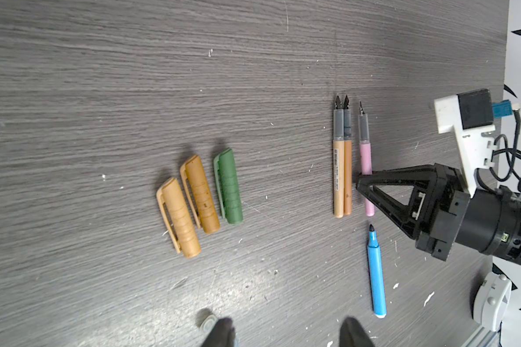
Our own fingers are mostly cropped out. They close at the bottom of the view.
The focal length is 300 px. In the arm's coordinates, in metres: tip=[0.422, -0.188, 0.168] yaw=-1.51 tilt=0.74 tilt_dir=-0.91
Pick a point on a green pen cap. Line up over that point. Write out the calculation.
Green pen cap: pixel (222, 163)
Going straight down, the gripper lands at: (155, 230)
Offset right in the image ~ 0.049 m
Offset up in the image ~ 0.045 m
Image right, in the arm's axes = (cos(yaw), sin(yaw)) = (cos(-1.51), sin(-1.51)) = (0.061, -0.998)
Image up, in the arm's axes = (-sin(yaw), cos(yaw)) = (0.998, 0.061)
Move = offset right * image right + offset up * image up = 0.049 * (0.061, -0.998) + 0.045 * (0.998, 0.061) = (0.048, -0.046) m
Target = tip + move = (0.422, -0.188) + (0.048, -0.046) = (0.470, -0.234) m
Distance to move = sqrt(0.048**2 + (-0.046)**2) = 0.066 m
Lined up to begin with (within 0.02 m)? 0.066 >= 0.02, so no
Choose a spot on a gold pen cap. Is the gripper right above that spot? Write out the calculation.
Gold pen cap: pixel (170, 196)
Going straight down, the gripper lands at: (155, 230)
Offset right in the image ~ 0.008 m
Offset up in the image ~ 0.025 m
Image right, in the arm's axes = (cos(yaw), sin(yaw)) = (cos(-1.51), sin(-1.51)) = (0.061, -0.998)
Image up, in the arm's axes = (-sin(yaw), cos(yaw)) = (0.998, 0.061)
Move = offset right * image right + offset up * image up = 0.008 * (0.061, -0.998) + 0.025 * (0.998, 0.061) = (0.025, -0.006) m
Target = tip + move = (0.422, -0.188) + (0.025, -0.006) = (0.447, -0.194) m
Distance to move = sqrt(0.025**2 + (-0.006)**2) = 0.026 m
Lined up (within 0.02 m)? 0.026 >= 0.02, so no
